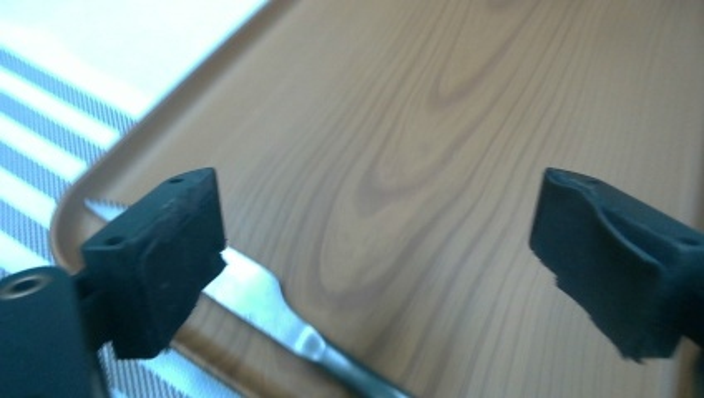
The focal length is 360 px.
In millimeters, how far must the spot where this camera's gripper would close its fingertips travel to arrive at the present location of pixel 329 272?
59

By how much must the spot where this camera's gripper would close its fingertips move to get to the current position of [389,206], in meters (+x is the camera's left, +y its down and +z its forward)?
(-0.008, 0.002, 0.062)

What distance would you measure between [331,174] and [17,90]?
18.7 cm

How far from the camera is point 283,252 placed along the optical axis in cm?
16.1

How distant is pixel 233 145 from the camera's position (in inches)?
7.36

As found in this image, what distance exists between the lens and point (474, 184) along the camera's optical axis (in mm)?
181

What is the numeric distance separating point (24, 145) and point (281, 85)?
0.14 m

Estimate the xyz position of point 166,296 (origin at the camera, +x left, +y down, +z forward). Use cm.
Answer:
(3.8, 2.0, 7.3)

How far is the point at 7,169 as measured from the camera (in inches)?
7.06

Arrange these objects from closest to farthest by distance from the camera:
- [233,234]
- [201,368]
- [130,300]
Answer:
[130,300], [201,368], [233,234]

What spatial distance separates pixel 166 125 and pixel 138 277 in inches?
5.74

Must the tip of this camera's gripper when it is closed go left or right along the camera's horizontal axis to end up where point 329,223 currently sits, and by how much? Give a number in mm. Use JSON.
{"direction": "left", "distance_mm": 20}

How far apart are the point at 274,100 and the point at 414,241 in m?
0.11

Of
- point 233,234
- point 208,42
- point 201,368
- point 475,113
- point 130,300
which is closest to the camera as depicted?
point 130,300

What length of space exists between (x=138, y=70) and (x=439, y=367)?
0.23 meters

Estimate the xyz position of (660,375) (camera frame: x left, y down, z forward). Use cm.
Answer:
(-12.4, 7.1, 14.5)

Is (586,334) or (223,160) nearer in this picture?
(586,334)

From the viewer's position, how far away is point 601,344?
0.15 m

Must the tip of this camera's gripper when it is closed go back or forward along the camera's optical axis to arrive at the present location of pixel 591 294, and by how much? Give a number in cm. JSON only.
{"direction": "back", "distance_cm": 3.3}

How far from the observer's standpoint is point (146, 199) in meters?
0.08

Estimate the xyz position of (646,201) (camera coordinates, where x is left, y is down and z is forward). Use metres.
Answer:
(-0.148, 0.001, 0.180)

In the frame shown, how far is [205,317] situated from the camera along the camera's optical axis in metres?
0.15

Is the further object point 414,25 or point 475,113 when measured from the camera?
point 414,25

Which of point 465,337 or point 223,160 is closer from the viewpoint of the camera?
point 465,337

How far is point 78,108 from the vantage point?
0.650 ft

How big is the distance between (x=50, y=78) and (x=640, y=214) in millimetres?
280

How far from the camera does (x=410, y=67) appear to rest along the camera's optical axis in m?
0.22
